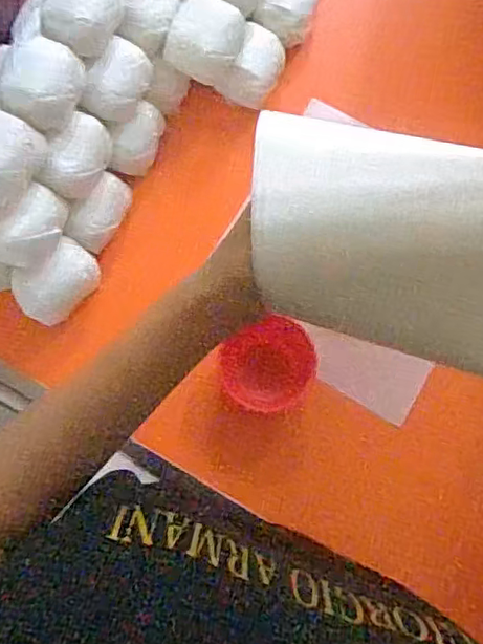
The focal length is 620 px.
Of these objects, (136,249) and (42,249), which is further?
(136,249)

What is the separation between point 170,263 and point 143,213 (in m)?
0.064

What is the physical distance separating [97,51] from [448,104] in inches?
18.79

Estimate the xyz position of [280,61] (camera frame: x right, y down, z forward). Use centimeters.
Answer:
(4.2, -29.5, 68.1)

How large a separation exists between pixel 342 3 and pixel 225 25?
203 millimetres

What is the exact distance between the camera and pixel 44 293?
2.015 ft

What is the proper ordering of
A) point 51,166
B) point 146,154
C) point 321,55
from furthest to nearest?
1. point 321,55
2. point 146,154
3. point 51,166

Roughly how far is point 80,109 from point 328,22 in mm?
356

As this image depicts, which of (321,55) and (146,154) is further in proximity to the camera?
(321,55)

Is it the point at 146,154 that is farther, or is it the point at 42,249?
the point at 146,154

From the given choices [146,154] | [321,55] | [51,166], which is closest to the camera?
[51,166]

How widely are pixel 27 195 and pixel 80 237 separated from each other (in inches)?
2.83

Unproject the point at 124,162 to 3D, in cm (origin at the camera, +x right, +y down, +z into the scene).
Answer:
(-12.6, -17.2, 64.2)

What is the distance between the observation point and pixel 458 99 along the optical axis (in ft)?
2.696

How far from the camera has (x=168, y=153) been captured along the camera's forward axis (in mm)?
675

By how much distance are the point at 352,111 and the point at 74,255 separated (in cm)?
43.0

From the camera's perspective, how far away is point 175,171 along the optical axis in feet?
2.233

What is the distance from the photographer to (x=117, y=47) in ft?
2.007

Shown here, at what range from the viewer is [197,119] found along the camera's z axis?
683mm

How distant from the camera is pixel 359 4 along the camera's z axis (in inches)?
29.78

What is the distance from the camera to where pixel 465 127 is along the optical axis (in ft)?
2.740

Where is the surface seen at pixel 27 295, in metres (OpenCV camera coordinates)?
(-0.215, -0.029, 0.612)

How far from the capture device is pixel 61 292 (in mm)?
620
